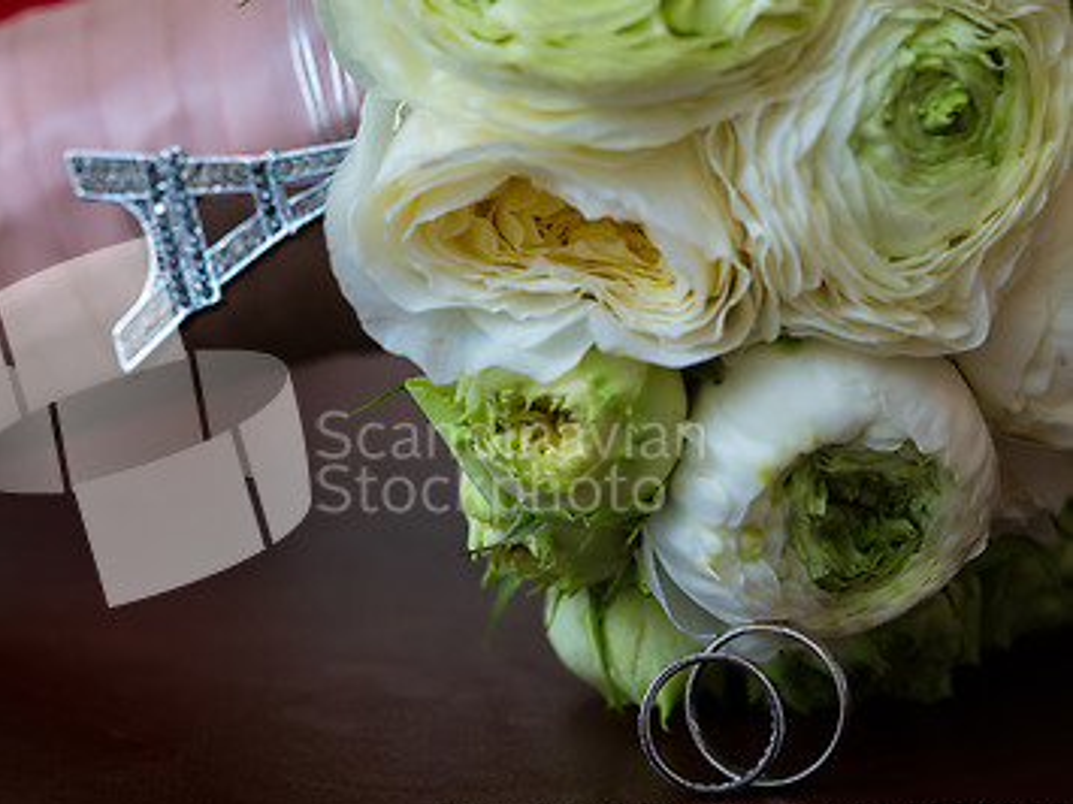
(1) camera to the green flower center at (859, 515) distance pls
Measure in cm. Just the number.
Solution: 39.0
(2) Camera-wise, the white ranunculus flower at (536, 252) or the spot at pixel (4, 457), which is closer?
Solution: white ranunculus flower at (536, 252)
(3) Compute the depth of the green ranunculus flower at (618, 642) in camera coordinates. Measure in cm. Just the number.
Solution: 41.8
